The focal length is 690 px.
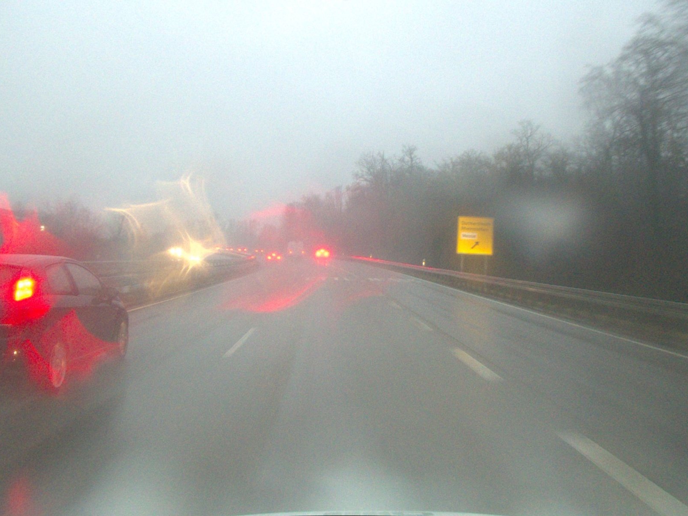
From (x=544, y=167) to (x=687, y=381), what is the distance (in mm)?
35120

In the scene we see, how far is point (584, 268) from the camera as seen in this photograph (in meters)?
30.5

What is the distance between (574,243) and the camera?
30332 millimetres

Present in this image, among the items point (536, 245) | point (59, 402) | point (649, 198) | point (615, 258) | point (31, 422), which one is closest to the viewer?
point (31, 422)

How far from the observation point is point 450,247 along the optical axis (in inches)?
1727

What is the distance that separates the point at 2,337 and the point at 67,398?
132cm

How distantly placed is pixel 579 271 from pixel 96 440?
2782 cm

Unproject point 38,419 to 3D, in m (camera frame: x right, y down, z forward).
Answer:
(-2.67, 1.34, 6.07)

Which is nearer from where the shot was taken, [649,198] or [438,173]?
[438,173]

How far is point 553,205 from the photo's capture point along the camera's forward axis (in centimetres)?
4279

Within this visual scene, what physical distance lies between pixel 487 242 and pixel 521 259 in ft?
7.58

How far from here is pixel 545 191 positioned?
140 ft

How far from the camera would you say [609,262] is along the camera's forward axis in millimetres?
28210

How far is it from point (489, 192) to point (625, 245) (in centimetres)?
1627

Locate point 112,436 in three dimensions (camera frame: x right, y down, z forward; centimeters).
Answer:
(-192, 142, 579)

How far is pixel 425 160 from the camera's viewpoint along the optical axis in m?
43.8

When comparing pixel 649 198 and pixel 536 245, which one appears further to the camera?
pixel 649 198

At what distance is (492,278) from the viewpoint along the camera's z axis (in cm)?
4355

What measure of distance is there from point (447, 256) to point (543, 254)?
5.87m

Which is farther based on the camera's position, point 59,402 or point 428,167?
point 428,167

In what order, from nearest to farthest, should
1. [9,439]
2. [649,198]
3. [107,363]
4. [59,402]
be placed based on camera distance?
[9,439]
[59,402]
[107,363]
[649,198]

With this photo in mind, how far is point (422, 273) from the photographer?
4427cm

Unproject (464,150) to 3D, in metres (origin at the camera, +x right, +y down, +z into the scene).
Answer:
(7.52, -6.43, 43.36)
